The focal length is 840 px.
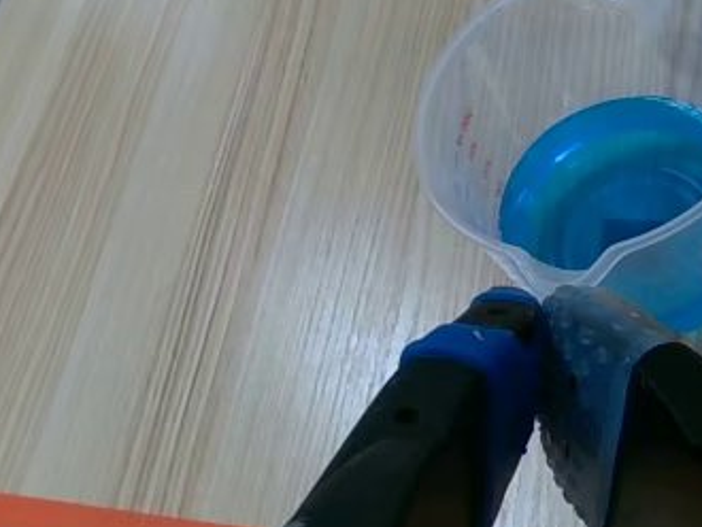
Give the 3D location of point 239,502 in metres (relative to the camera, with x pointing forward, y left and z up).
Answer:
(0.301, 0.040, -0.086)

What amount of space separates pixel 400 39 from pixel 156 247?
0.14 meters

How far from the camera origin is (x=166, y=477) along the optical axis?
1.052ft

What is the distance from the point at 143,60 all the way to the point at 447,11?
0.549 feet

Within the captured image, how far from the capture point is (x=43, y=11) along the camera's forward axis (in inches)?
20.39

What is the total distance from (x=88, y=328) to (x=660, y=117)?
0.25m

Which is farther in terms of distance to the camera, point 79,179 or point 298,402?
point 79,179

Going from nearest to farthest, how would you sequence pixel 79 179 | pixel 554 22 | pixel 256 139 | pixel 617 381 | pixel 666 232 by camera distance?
pixel 617 381, pixel 666 232, pixel 554 22, pixel 256 139, pixel 79 179

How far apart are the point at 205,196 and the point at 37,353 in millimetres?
101

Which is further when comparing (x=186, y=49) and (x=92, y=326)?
(x=186, y=49)

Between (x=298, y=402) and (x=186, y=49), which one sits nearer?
(x=298, y=402)

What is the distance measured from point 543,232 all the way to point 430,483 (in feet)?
0.65

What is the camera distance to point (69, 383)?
0.37 meters

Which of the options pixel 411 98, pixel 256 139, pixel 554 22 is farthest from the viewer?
pixel 256 139

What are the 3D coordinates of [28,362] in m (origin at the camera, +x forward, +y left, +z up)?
(0.385, 0.140, -0.044)

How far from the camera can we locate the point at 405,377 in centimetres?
9.8

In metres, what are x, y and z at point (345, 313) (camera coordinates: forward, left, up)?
(0.319, 0.001, -0.019)

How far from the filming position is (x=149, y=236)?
38.8 centimetres

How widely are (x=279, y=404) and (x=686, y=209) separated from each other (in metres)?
0.16

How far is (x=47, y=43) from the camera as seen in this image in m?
0.50

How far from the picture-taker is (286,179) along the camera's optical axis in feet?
1.20

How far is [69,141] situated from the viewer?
44.8 centimetres

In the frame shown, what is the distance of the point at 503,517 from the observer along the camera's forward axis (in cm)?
25.3
